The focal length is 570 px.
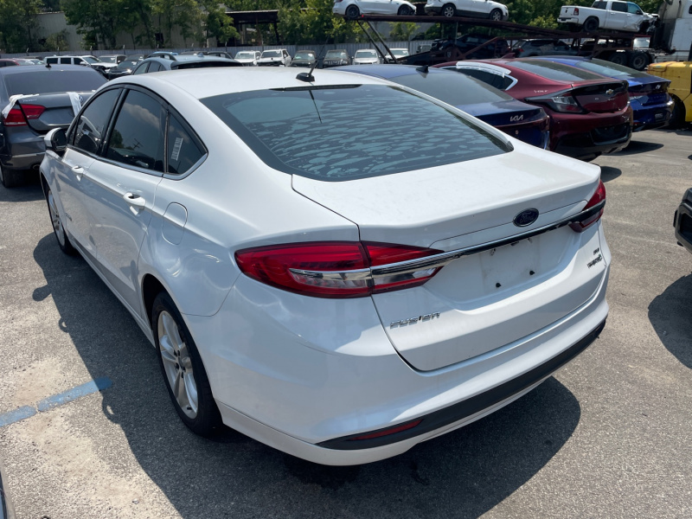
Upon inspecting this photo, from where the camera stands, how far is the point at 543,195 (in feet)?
7.41

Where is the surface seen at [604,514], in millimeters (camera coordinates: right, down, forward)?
(1041, 1027, 2316)

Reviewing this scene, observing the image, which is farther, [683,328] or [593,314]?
[683,328]

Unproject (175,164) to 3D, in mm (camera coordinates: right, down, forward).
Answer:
(-807, -448, 2715)

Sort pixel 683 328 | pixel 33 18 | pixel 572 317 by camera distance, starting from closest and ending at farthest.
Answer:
pixel 572 317, pixel 683 328, pixel 33 18

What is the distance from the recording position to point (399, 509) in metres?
2.37

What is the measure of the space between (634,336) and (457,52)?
15.3 metres

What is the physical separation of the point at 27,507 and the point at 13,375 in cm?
123

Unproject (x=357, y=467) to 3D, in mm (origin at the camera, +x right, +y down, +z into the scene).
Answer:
(53, 950, 2623)

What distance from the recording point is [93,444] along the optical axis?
2789 mm

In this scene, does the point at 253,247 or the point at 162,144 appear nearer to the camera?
the point at 253,247

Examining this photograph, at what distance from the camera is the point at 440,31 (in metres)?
43.6

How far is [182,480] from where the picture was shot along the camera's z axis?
8.33 feet

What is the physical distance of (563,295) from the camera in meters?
2.41

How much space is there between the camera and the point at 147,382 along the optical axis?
3.29 m

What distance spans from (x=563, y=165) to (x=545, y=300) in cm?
70

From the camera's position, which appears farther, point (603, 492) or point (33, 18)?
point (33, 18)

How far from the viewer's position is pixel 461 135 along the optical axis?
115 inches

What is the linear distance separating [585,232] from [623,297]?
2.04m

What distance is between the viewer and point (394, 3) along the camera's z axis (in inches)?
878

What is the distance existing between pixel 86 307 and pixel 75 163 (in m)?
1.07

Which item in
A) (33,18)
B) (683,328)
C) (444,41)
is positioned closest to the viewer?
(683,328)

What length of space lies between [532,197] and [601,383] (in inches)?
60.5
